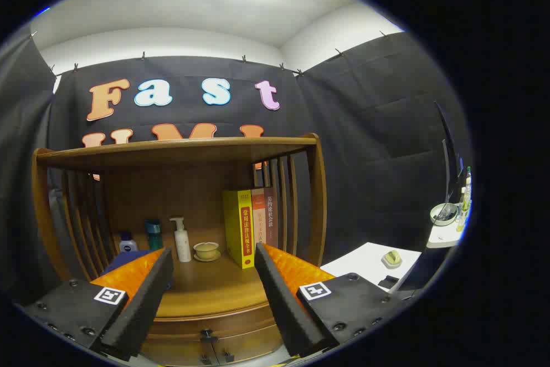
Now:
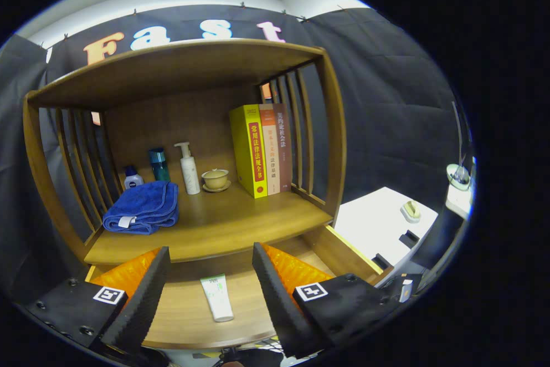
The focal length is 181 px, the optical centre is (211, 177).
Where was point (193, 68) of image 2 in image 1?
[195, 155]
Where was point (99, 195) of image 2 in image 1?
[97, 255]
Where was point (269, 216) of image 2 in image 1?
[254, 288]
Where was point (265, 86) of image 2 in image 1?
[258, 166]
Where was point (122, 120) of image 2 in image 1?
[121, 186]
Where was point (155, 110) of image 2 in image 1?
[153, 180]
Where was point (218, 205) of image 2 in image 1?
[208, 274]
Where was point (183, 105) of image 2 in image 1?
[180, 179]
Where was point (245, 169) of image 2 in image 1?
[234, 244]
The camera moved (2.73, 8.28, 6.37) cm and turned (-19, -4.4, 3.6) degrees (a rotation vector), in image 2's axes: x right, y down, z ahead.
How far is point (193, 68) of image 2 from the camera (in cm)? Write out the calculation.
Match in image 1: (195, 155)
Lens distortion: too large to triangulate
Depth ~ 34.7 cm
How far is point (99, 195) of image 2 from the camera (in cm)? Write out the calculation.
Match in image 1: (97, 255)
Lens distortion: too large to triangulate
Depth ~ 46.5 cm
